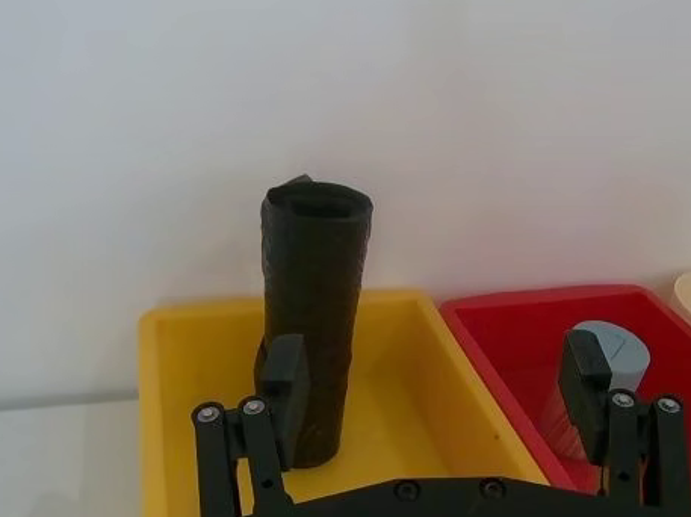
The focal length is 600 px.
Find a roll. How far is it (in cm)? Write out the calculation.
Location: (315, 319)
Edges: (265, 316), (352, 329)
Apparent size = √((352 − 265)² + (329 − 316)²) = 88 px
Actual size ≈ 4.6 cm
Depth = focal length × actual size / apparent size = 600 × 4.6 / 88 = 31.4 cm
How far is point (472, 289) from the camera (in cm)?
44.9
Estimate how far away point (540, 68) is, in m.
0.352
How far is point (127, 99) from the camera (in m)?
0.306
